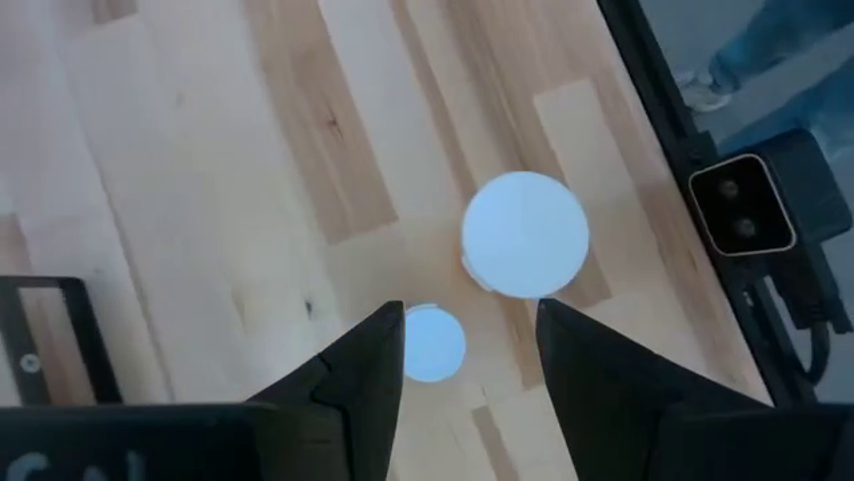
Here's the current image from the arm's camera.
> How much should the end effector move right or left, up or down, and forward or back to get to the white cap at <526, 231>?
1. 2 centimeters left; 1 centimeter up; 5 centimeters forward
2. 2 centimeters right; 1 centimeter up; 5 centimeters forward
2.
